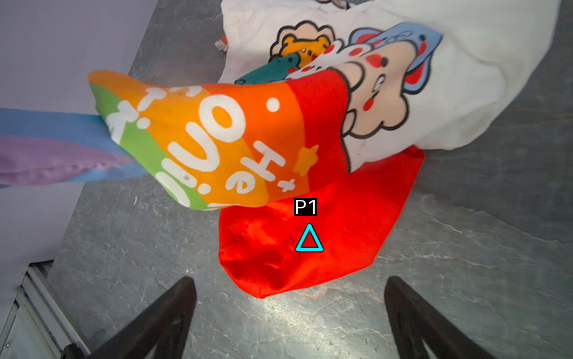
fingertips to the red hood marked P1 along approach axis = 10cm
